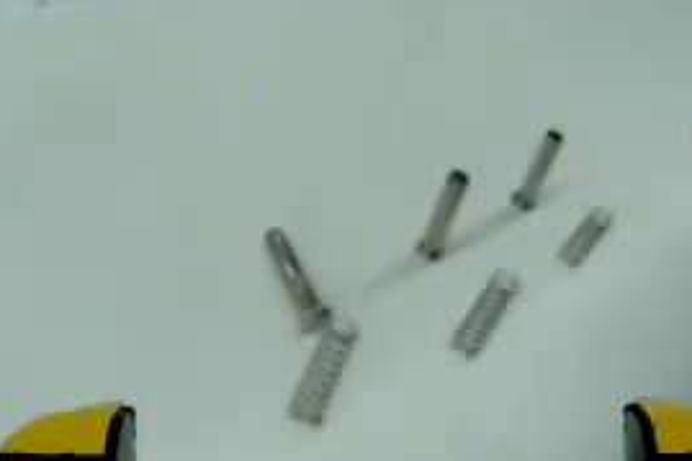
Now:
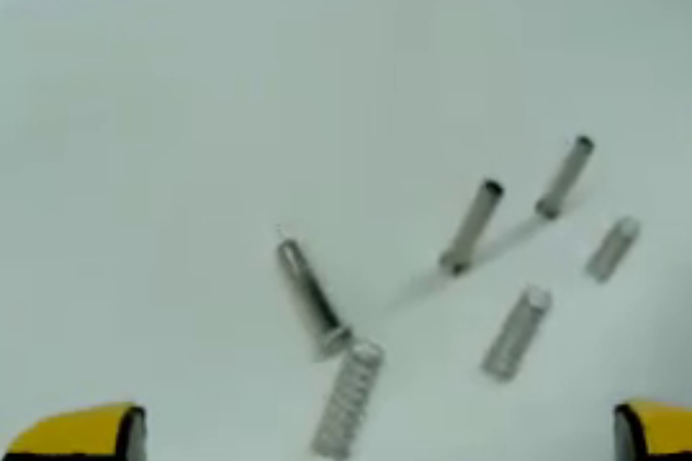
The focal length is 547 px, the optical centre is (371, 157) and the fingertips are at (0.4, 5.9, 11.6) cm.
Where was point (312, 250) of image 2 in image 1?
[297, 239]
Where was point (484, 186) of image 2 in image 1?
[451, 176]
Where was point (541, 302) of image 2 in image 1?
[509, 285]
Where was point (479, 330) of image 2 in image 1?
[450, 310]
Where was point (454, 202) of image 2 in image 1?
[427, 195]
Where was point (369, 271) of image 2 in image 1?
[349, 258]
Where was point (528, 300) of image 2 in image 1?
[497, 282]
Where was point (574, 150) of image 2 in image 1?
[545, 144]
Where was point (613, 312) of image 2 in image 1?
[584, 295]
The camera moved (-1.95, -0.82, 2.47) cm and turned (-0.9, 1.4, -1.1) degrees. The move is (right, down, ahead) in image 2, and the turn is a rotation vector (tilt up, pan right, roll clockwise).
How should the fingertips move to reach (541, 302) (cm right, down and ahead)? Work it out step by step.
Match in image 1: (509, 285)
Lens distortion: too large to triangulate
Depth ≈ 25.7 cm
Right of the camera ≈ 8.5 cm
Down from the camera ≈ 7.2 cm
Offset = (right, down, depth) - fingertips = (8.5, 7.2, 25.7) - (0.4, 5.9, 11.6) = (8.1, 1.3, 14.1) cm
Between the fingers? no
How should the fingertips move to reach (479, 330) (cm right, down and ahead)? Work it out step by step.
Match in image 1: (450, 310)
Lens distortion: small
Without the rotation = (450, 310) rotated by (0.9, -1.4, 1.1) degrees = (433, 302)
Disparity in x = 433 - 479 = -46 px
Pixels from centre = 433 - 371 = 62 px
Depth = (focal length × move right - pixels from centre × move ahead) / disparity = (547 × (-1.95) - 62 × 2.47) / (-46) = (-1066.65 - 153.14) / (-46) = -1219.79 / (-46) = 26.5 cm
Right of the camera ≈ 5.5 cm
Down from the camera ≈ 8.8 cm
Offset = (right, down, depth) - fingertips = (5.5, 8.8, 26.5) - (0.4, 5.9, 11.6) = (5.1, 2.9, 14.9) cm
Between the fingers? no
